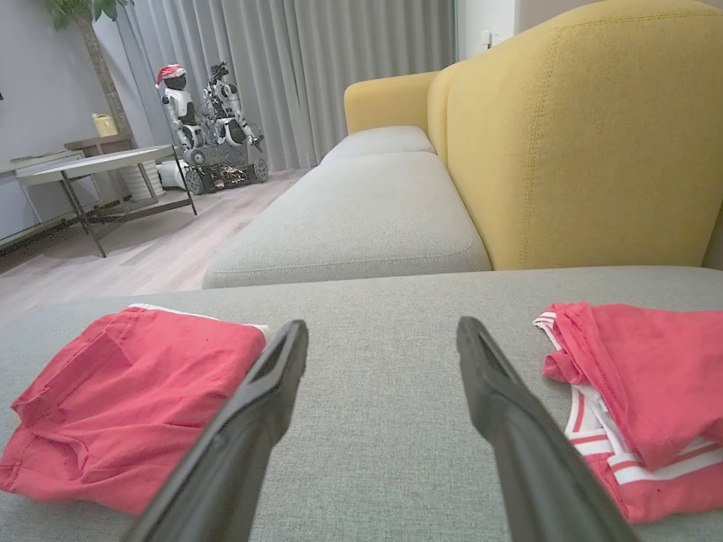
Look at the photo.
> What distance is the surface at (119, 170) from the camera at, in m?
3.21
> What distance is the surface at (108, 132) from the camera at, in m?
2.87
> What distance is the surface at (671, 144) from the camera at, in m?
0.48
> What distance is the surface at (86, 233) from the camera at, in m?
2.54
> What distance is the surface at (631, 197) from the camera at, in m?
0.51
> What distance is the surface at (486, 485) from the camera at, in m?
0.21
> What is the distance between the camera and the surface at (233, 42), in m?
3.48
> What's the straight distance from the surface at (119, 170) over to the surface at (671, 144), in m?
3.72
